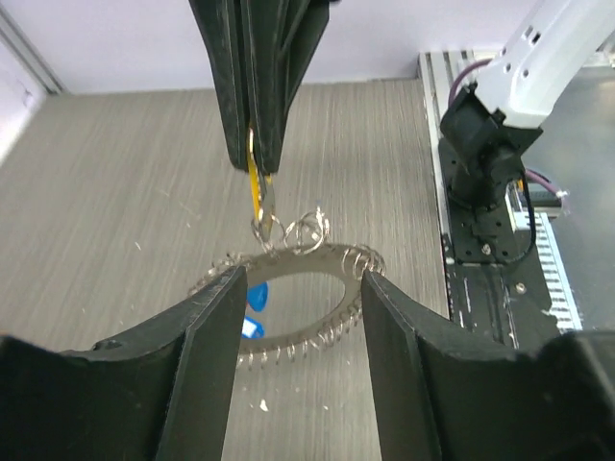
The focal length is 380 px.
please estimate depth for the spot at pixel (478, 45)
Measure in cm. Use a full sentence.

Looking through the camera, the spot at pixel (478, 45) is about 64 centimeters away.

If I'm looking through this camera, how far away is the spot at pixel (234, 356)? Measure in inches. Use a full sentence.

The spot at pixel (234, 356) has a depth from the camera of 5 inches.

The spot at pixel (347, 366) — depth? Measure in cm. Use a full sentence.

The distance between the lens and the spot at pixel (347, 366) is 39 centimeters.

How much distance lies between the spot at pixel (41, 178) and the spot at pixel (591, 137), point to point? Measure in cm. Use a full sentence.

The 3D distance between the spot at pixel (41, 178) and the spot at pixel (591, 137) comes to 83 centimeters.

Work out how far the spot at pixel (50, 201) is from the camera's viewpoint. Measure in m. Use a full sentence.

The spot at pixel (50, 201) lies at roughly 0.57 meters from the camera.

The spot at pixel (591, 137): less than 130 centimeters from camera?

Yes

